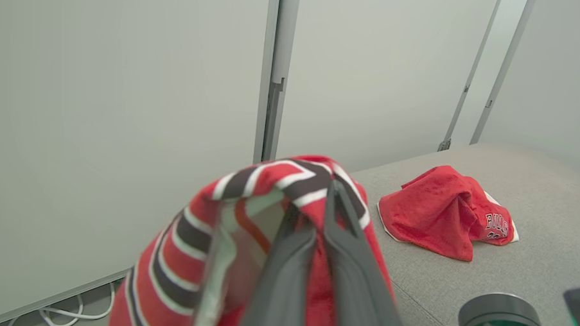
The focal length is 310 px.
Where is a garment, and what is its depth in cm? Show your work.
Pixel: (440, 215)
Opposite edges: (425, 172), (465, 260)
Size in the image = sqrt((465 - 425)^2 + (260 - 172)^2) = 97 px
Physical size ≈ 14.0 cm
Distance = focal length * physical size / size in the image = 310 * 14.0 / 97 = 44.7 cm
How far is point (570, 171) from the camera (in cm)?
94.3
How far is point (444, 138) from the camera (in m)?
1.573
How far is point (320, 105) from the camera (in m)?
0.869
